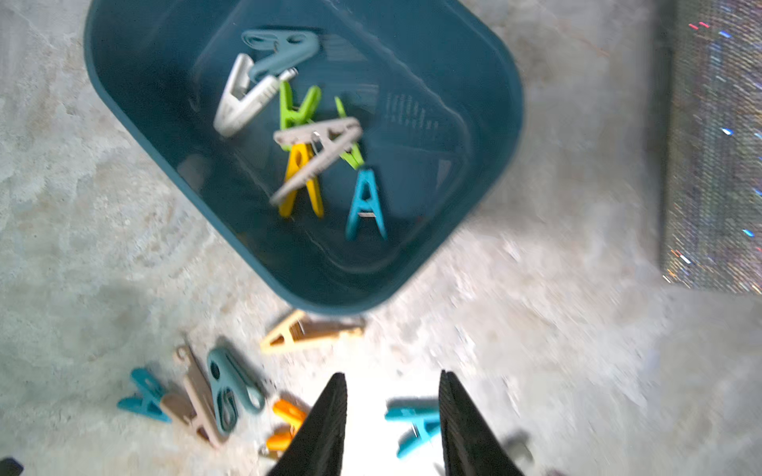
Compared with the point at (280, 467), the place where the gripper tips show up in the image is higher.
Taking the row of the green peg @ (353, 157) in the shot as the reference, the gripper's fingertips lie below it.
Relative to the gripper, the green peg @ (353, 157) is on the left.
